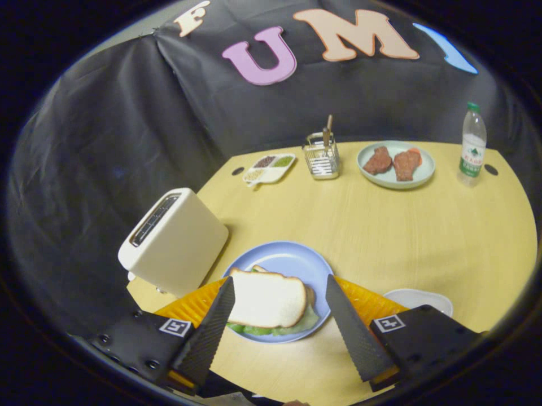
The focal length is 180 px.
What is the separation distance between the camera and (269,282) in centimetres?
26.3

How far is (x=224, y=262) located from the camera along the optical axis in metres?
0.381

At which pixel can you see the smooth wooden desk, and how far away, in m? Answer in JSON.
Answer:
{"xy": [396, 225], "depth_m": 0.284}

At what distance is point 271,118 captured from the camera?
72.7cm

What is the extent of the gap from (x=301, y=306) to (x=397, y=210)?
0.900 ft

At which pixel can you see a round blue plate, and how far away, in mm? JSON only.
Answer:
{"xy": [289, 262], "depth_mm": 304}

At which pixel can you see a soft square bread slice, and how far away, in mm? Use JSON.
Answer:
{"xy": [267, 298], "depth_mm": 241}

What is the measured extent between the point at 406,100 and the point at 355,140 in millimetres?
296

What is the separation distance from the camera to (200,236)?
36.0 centimetres

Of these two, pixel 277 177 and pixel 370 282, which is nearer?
pixel 370 282

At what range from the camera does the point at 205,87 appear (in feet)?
2.197

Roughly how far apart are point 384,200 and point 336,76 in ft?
1.665

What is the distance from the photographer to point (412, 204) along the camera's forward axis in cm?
29.8

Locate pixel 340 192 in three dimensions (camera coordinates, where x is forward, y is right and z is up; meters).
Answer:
(0.417, 0.163, 0.031)

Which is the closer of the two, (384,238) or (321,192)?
(384,238)

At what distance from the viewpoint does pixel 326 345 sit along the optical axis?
0.171m

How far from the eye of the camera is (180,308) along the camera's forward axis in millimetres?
84

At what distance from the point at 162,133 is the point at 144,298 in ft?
2.506

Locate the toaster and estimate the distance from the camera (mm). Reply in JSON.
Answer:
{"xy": [174, 239], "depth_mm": 307}

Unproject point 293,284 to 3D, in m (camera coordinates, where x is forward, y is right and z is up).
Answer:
(0.247, 0.031, -0.137)

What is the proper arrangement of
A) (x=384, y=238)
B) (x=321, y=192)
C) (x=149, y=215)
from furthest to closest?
1. (x=321, y=192)
2. (x=149, y=215)
3. (x=384, y=238)
